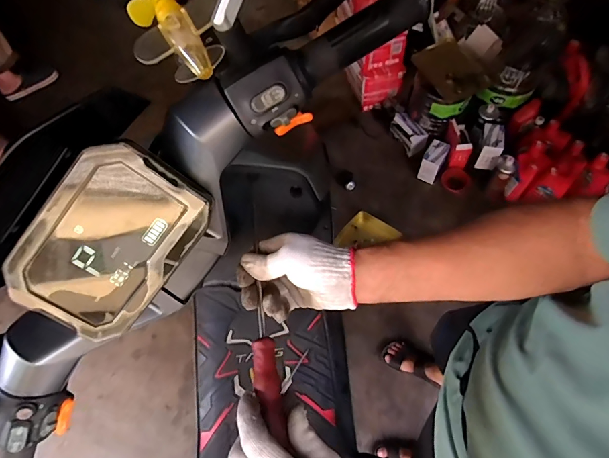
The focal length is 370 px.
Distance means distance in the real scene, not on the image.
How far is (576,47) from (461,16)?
0.551 meters

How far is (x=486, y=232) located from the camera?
0.362 m

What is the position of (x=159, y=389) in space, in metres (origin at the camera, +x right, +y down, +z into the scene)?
(-0.532, 0.588, 1.384)

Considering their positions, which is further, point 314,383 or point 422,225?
point 422,225

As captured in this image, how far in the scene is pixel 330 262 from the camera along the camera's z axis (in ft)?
1.192

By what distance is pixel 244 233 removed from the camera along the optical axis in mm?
479

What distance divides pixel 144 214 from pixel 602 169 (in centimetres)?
185.9

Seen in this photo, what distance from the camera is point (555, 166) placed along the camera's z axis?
1.485m

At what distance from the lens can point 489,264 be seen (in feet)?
1.155

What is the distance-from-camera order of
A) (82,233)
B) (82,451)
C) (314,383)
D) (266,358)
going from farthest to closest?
(82,451)
(314,383)
(266,358)
(82,233)

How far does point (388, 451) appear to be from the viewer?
4.040 feet

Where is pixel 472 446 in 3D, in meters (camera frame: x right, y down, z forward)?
(0.170, 0.220, 0.371)

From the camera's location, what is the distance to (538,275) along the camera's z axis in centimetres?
35.1

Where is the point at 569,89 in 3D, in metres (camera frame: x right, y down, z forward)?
(1.190, -0.625, 1.644)

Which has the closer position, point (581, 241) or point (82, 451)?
point (581, 241)

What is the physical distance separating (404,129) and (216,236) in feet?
5.112

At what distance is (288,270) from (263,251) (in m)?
0.048

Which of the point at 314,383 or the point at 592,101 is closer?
the point at 314,383

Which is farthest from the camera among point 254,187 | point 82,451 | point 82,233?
point 82,451

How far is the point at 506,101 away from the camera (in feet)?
5.518

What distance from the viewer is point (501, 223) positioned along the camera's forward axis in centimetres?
36.4

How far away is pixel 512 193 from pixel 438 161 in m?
0.350

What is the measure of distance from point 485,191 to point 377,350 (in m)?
0.897
